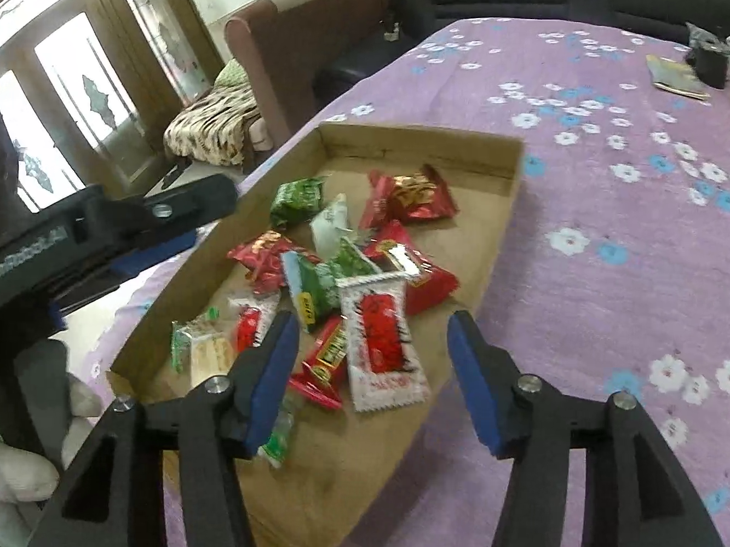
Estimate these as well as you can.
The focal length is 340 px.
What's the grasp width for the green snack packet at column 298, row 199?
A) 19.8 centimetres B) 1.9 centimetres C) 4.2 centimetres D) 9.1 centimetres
C
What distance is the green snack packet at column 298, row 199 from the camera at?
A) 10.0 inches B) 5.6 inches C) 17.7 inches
A
